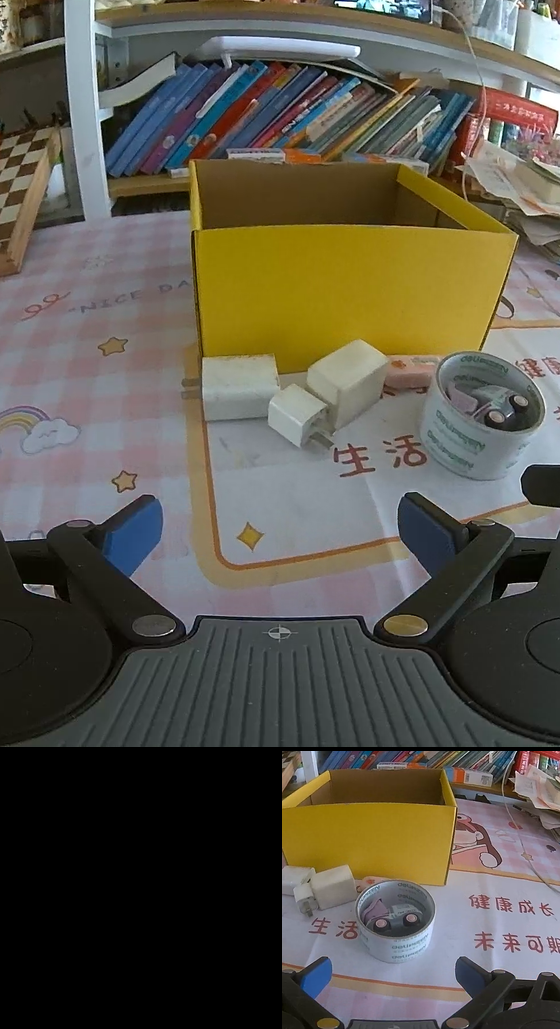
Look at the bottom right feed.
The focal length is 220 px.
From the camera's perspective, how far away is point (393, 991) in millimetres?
192

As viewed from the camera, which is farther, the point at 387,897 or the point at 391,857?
the point at 391,857

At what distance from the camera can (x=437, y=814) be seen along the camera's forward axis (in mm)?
230

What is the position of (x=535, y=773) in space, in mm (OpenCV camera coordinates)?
(368, -365, 549)

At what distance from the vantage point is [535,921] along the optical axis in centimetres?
27.1

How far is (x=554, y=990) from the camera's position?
7.2 centimetres

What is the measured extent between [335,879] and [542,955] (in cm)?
26.7

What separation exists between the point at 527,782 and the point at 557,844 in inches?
7.56

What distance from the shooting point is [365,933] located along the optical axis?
192 millimetres

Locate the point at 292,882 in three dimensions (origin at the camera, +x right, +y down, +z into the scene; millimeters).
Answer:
(-168, -12, 256)

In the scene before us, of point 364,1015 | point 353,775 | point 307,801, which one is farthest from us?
point 353,775

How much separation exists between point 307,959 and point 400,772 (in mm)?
356

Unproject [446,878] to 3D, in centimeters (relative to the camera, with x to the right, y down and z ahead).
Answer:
(3.3, -1.6, 29.3)

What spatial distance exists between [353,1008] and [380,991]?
0.103ft

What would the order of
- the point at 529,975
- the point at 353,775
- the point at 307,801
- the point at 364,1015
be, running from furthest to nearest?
the point at 353,775 → the point at 307,801 → the point at 529,975 → the point at 364,1015

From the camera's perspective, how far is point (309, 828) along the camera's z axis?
24.1cm

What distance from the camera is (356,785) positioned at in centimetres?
39.4

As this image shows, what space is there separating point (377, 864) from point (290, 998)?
23.1 cm

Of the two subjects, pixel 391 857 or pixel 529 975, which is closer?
pixel 529 975

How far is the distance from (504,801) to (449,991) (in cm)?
58.0

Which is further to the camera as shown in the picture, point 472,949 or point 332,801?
point 332,801

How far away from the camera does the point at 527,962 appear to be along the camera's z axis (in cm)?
22.4

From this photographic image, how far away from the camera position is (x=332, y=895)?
0.249 m
